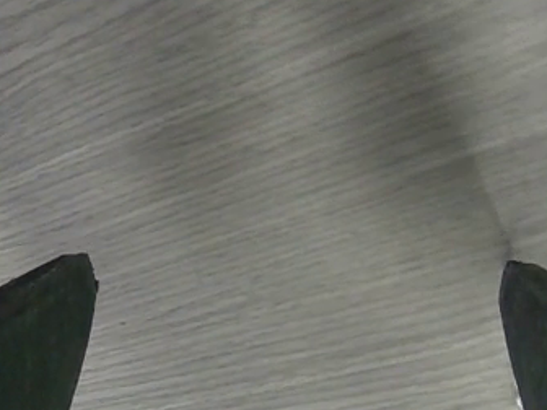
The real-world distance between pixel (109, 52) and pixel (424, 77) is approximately 6.7 centimetres.
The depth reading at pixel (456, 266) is 15.8 centimetres.
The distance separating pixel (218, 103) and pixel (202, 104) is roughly 0.4 centimetres.
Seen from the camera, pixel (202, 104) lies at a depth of 15.4 centimetres.
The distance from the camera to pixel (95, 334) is 19.7 centimetres.
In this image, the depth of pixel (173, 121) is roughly 15.8 centimetres.
